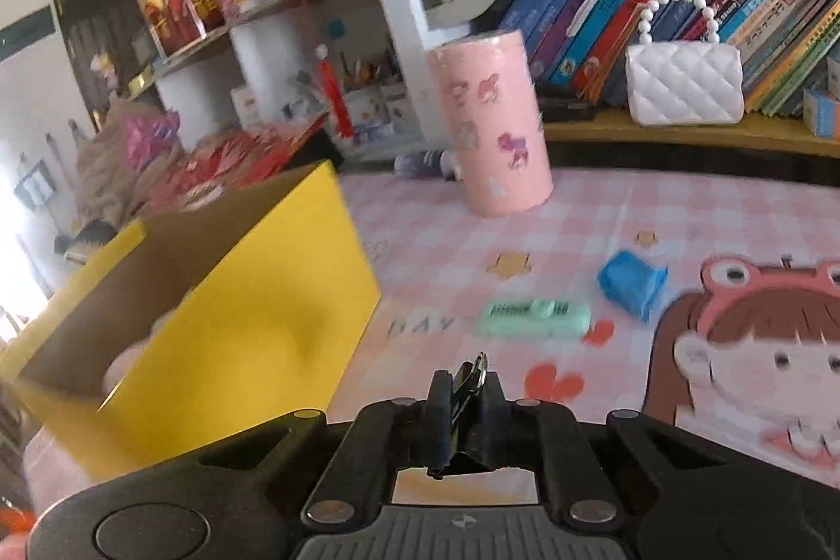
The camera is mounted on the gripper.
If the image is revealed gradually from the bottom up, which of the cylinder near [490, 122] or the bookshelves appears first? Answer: The cylinder.
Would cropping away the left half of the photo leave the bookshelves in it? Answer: Yes.
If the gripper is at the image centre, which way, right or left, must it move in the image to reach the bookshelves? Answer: Right.
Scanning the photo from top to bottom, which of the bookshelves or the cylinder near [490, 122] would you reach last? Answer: The cylinder.
